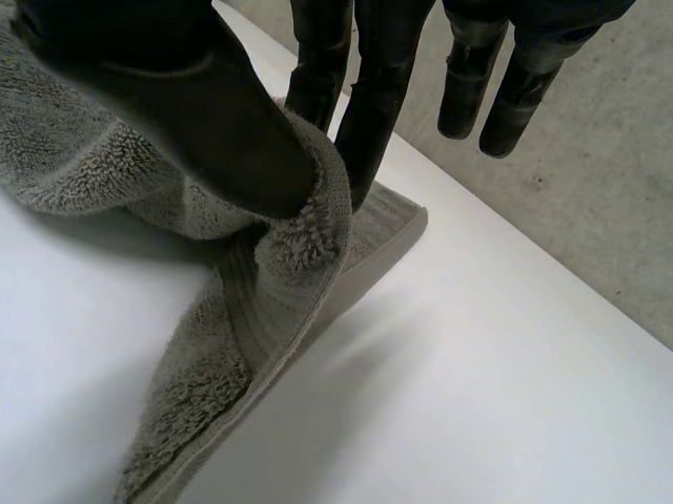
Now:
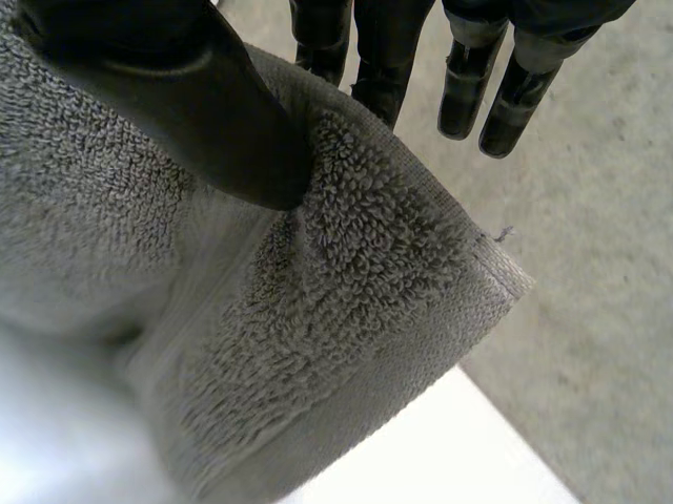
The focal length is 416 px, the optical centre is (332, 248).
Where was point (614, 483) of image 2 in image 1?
out of view
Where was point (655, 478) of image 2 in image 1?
out of view
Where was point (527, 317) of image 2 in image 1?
[633, 194]
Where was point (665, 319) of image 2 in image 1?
out of view
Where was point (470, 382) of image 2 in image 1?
[572, 274]
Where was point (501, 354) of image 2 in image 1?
[604, 239]
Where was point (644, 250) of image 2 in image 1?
out of view
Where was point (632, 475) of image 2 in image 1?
out of view
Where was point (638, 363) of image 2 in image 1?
out of view
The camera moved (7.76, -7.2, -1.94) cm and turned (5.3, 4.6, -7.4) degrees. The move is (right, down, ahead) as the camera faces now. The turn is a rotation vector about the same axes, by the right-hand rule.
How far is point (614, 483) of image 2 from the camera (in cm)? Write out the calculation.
Same point in image 1: out of view, so can't triangulate
Depth by eye ≈ 56.3 cm
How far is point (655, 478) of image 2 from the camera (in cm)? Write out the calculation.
Same point in image 1: out of view, so can't triangulate
Depth by eye ≈ 53.9 cm
